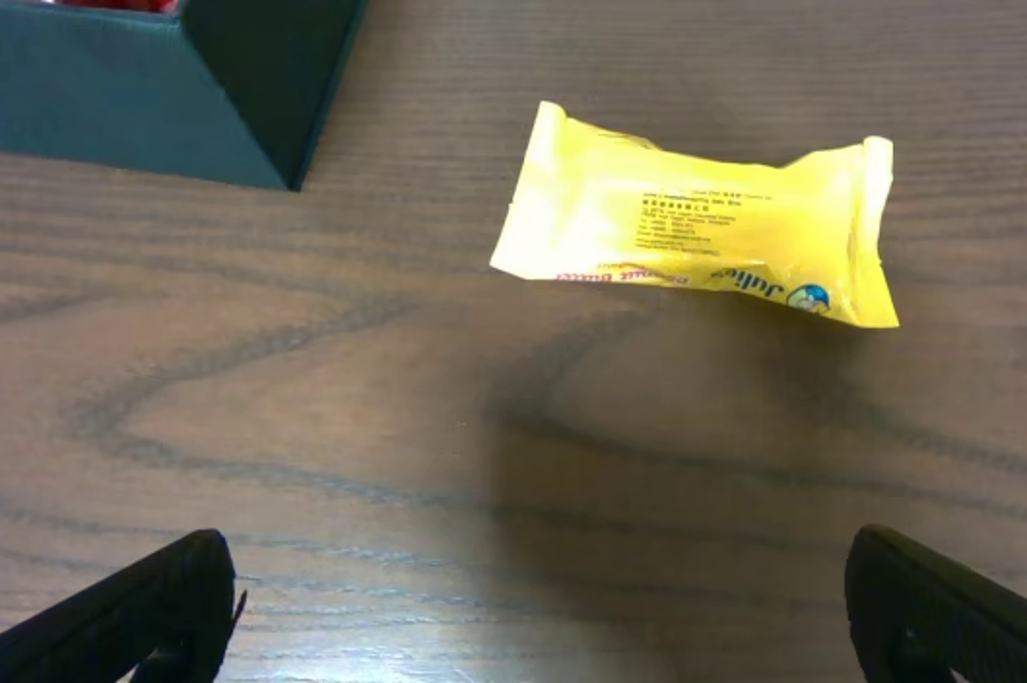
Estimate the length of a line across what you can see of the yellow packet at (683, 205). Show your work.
True size ≈ 11.9 cm
Edges: (518, 182), (878, 232)
Size in pixels = √((878 - 518)² + (232 - 182)²) = 363 px
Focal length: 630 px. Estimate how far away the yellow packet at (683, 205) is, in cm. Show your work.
Depth = focal length × true size / size in pixels = 630 × 11.9 / 363 = 20.7 cm
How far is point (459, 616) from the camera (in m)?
0.184
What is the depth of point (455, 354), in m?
0.211
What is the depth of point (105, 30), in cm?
16.4
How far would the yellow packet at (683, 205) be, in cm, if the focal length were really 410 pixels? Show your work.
Depth = focal length × true size / size in pixels = 410 × 11.9 / 363 = 13.4 cm
